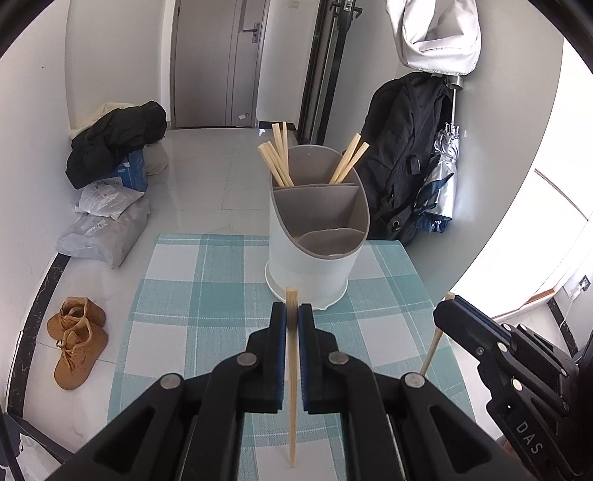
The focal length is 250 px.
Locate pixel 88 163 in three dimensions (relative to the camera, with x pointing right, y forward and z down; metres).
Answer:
(-0.816, 0.667, -0.320)

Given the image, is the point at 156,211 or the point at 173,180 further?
the point at 173,180

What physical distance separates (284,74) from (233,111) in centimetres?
61.5

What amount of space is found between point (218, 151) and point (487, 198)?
1768 mm

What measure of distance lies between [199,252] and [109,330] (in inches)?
23.10

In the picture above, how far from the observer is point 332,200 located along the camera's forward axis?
0.285 metres

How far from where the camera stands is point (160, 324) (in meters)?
0.257

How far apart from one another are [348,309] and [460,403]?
21.8cm

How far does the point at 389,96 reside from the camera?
468 mm

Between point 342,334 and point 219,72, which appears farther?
point 219,72

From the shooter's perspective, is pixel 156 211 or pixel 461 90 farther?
pixel 156 211

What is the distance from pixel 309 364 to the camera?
0.073 metres

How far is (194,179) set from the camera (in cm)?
135.3

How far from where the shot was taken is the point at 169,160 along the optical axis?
151.5 centimetres

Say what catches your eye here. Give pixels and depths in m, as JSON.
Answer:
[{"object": "white utensil holder", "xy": [311, 267], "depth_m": 0.255}, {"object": "black jacket", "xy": [120, 140], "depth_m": 0.753}, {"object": "silver umbrella", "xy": [444, 180], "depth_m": 0.394}, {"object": "black backpack", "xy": [406, 156], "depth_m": 0.420}]

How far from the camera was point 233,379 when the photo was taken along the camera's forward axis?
0.215 feet

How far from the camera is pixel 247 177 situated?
1442mm

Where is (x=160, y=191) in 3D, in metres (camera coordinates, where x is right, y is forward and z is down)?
(-0.758, 1.207, -0.281)
